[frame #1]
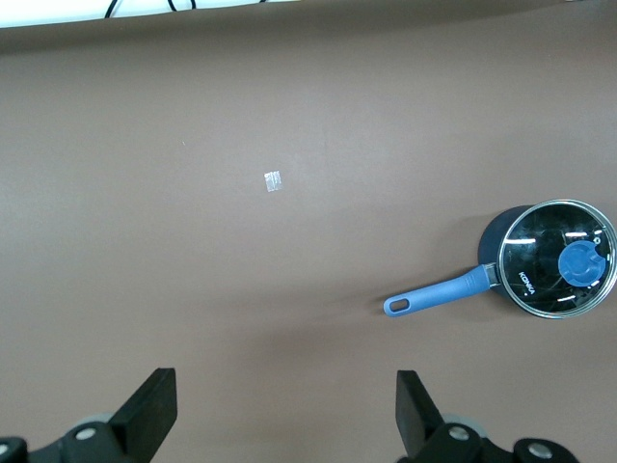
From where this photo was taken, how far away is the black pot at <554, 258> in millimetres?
516 millimetres.
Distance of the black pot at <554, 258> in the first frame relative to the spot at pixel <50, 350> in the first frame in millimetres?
813 millimetres.
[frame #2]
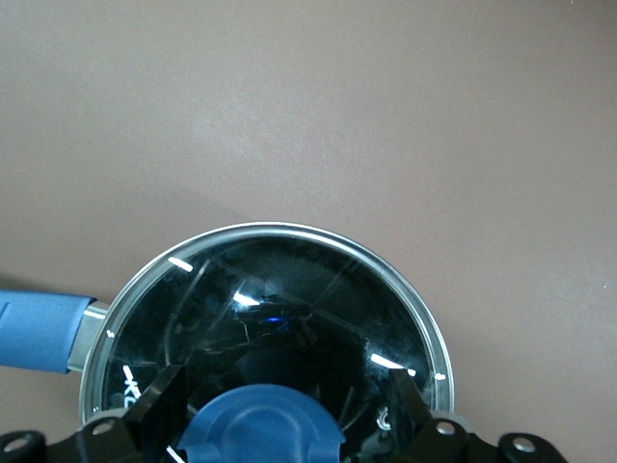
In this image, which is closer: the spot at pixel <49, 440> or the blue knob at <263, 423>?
The blue knob at <263, 423>.
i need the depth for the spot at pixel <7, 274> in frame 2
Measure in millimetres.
248 millimetres.
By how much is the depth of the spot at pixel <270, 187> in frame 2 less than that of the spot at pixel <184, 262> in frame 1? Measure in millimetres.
368 millimetres.
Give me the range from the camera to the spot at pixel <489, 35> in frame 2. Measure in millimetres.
256 millimetres.
